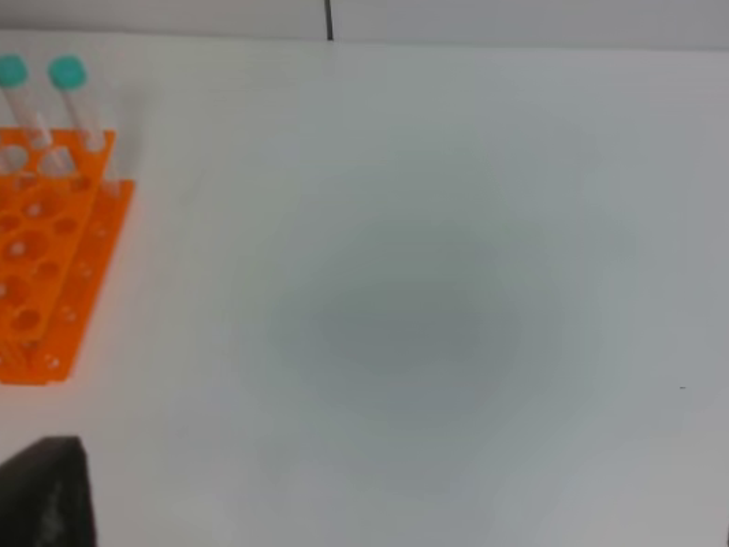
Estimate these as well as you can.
Of the rack at column 18, row 263 and pixel column 338, row 142, the one in front from the camera's view is the rack at column 18, row 263.
Seen from the camera, pixel column 393, row 354 lies at a depth of 0.517 metres.
The 3D distance between the rack at column 18, row 263 and pixel column 200, row 119 comes to 0.202 metres.
The estimated depth of pixel column 200, row 119 from the camera is 0.650 metres.
